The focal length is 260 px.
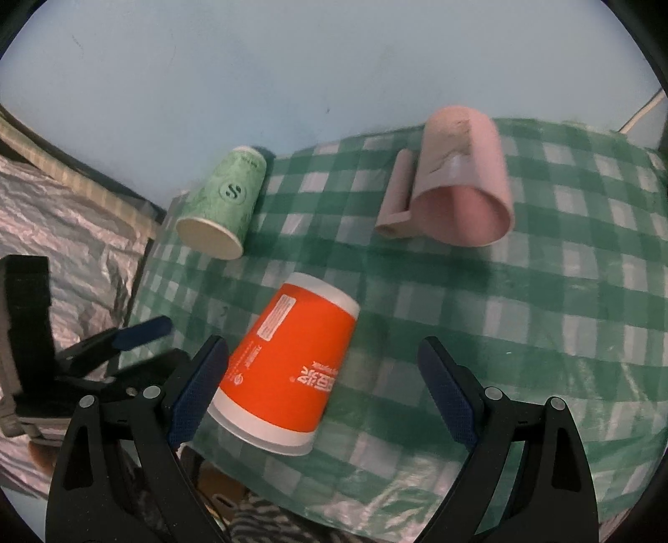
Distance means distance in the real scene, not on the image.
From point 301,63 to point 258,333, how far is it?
0.835ft

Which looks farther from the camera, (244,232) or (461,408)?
(244,232)

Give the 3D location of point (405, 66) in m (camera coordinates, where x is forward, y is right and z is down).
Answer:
(0.180, 0.077, -0.197)

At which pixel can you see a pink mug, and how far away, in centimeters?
(459,184), 12.6 centimeters

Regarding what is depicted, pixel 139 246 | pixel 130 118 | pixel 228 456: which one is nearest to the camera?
pixel 228 456

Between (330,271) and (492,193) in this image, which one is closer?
(492,193)

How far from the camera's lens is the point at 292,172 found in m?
0.313

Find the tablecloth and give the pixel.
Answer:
(543, 334)

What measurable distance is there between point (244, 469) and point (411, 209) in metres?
0.277

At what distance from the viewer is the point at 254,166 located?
296 mm

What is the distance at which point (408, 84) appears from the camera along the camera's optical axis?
19.9 centimetres

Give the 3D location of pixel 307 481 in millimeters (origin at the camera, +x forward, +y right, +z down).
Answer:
(164, -14, 177)

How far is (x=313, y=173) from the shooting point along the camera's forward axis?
0.963ft

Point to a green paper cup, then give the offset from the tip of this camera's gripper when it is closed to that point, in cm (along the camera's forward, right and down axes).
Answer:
(221, 205), offset (12.1, -10.9, -10.6)

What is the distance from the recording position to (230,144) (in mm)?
333

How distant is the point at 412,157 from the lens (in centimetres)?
22.3

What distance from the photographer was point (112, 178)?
45.4 cm

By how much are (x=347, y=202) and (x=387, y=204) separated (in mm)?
55

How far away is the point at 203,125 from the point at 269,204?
163mm

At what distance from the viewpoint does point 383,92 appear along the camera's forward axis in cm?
21.8
